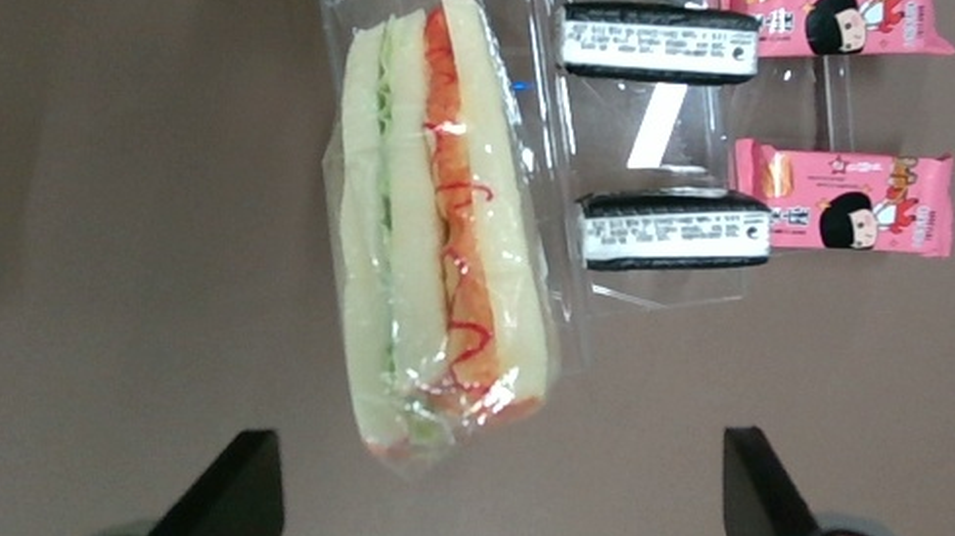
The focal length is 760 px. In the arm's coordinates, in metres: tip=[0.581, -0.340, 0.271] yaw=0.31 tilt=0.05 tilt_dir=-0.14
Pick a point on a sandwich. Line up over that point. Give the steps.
Sandwich: at (441, 274)
Spot straight below the gripper: (511, 389)
Gap right in the picture ~ -0.017 m
Gap up in the picture ~ 0.022 m
Picture right, in the arm's axes = (cos(yaw), sin(yaw)) = (cos(0.31), sin(0.31)) = (0.952, 0.305)
Picture up, in the arm's axes = (-sin(yaw), cos(yaw)) = (-0.305, 0.952)
Move = gap right * picture right + gap up * picture up = -0.017 * (0.952, 0.305) + 0.022 * (-0.305, 0.952) = (-0.023, 0.016) m
Goal = tip + move = (0.581, -0.340) + (-0.023, 0.016) = (0.558, -0.324) m
Length of the move = sqrt((-0.023)**2 + 0.016**2) = 0.028 m
Lined up before moving (within 0.02 m)? 0.028 >= 0.02, so no
